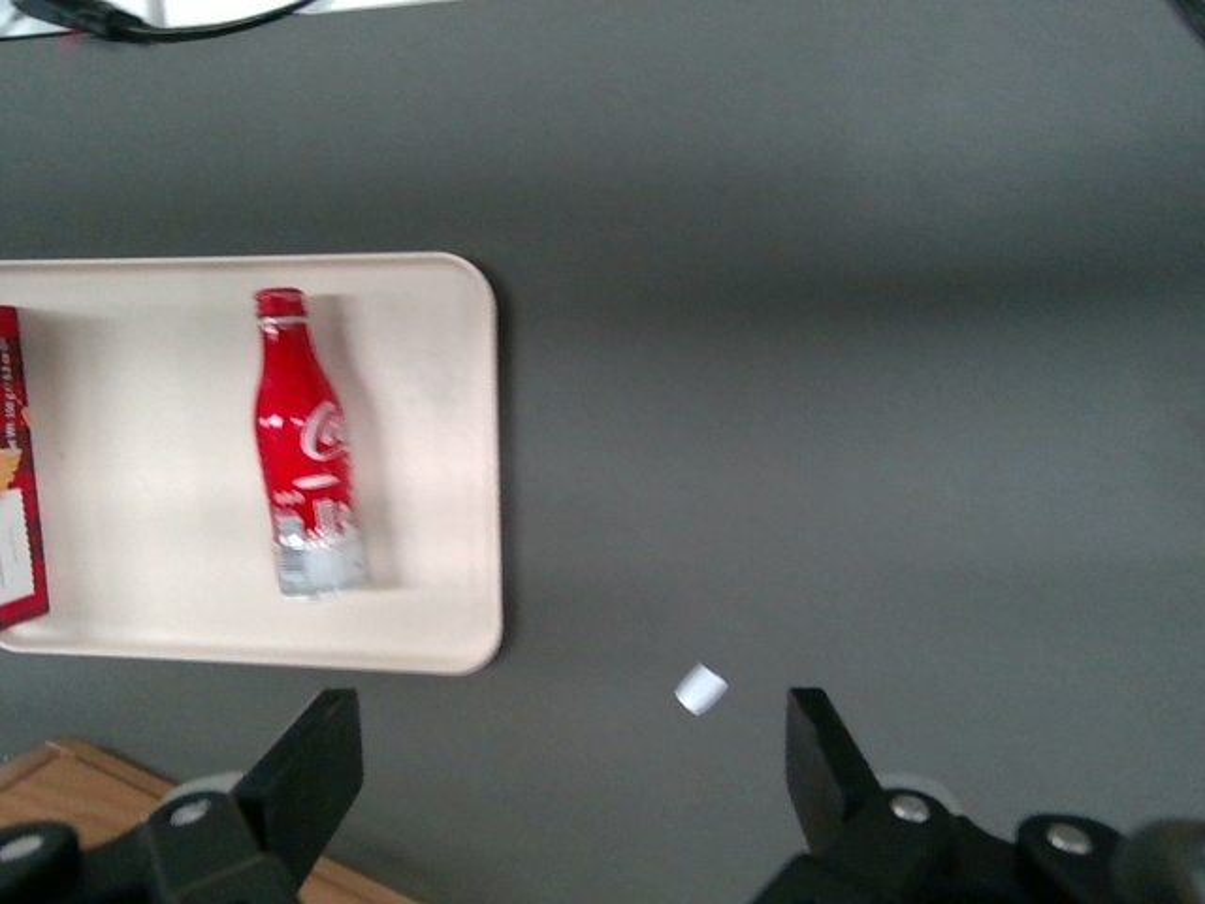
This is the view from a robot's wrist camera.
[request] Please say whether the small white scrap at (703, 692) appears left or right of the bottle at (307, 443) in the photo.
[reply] right
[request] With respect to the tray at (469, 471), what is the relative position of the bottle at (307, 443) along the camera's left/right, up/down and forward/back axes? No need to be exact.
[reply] 95 millimeters left; 18 millimeters up; 28 millimeters back
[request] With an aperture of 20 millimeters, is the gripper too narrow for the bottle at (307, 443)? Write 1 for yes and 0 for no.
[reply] 1
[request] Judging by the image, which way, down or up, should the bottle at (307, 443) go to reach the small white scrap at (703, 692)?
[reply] down
